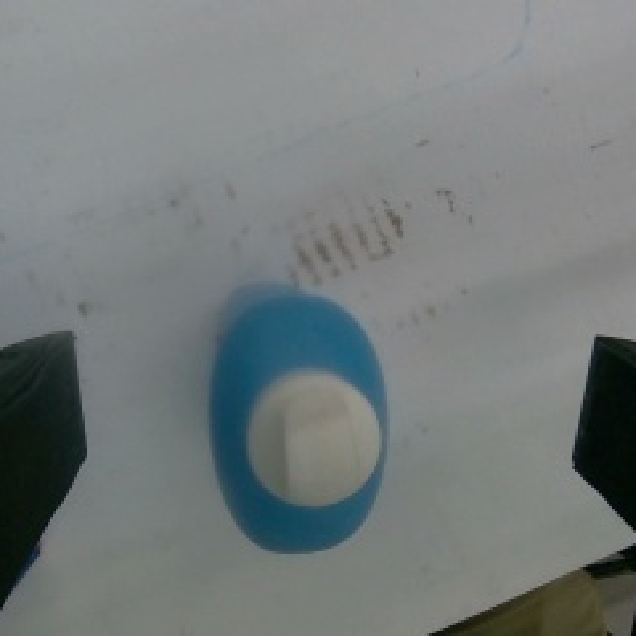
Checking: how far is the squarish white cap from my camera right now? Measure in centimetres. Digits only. 13.9
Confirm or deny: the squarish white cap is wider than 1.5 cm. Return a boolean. True
